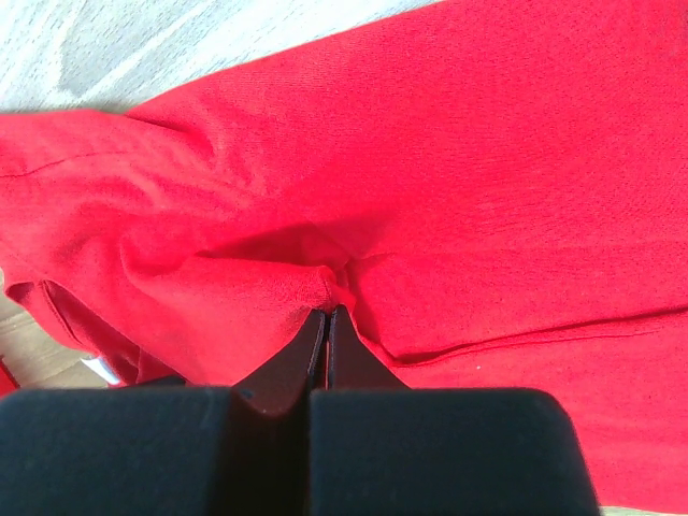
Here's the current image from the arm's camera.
Operator: which is deeper the red t-shirt at 484,161 or the spot at 126,162
Robot: The spot at 126,162.
Operator: Quick one: depth of the spot at 176,280 in cm? No need to be exact.
Robot: Approximately 21 centimeters.
Operator: What's the camera's distance to the spot at 184,334 in cm? No need to be exact.
Robot: Approximately 24 centimeters.
Operator: Quick one: depth of the spot at 66,210 in cm? No need to be exact.
Robot: Approximately 21 centimeters.
Operator: Tell me the distance between the red t-shirt at 484,161 and the spot at 176,280. I need it in cm. No need to be exact.
Robot: Approximately 15 centimeters.
Operator: Tell me which of the spot at 119,173 and the spot at 473,86 sits nearer to the lens.
Robot: The spot at 473,86.
Operator: What is the depth value of the spot at 423,200 in cm? No need to be exact.
Robot: Approximately 18 centimeters.
Operator: What's the length of the vector from the spot at 66,210 to the spot at 126,162 in cm? No need to be exact.
Robot: Approximately 5 centimeters.
